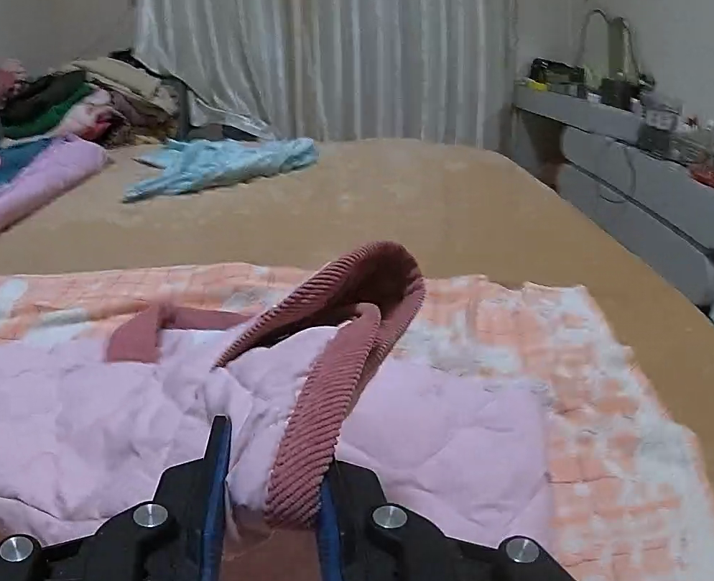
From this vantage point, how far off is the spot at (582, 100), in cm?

180.4cm

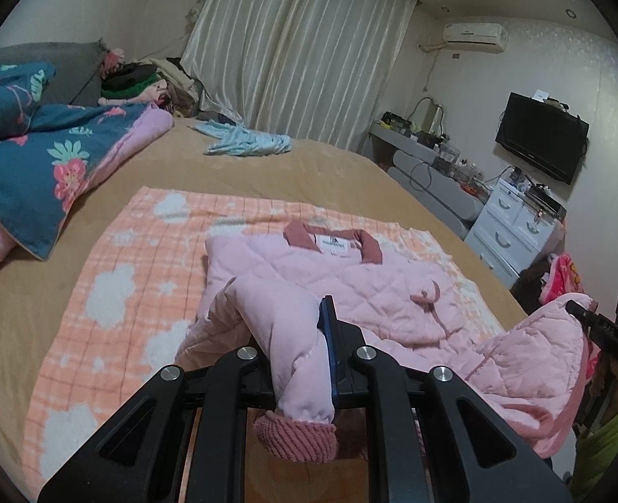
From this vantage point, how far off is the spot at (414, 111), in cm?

260.0cm

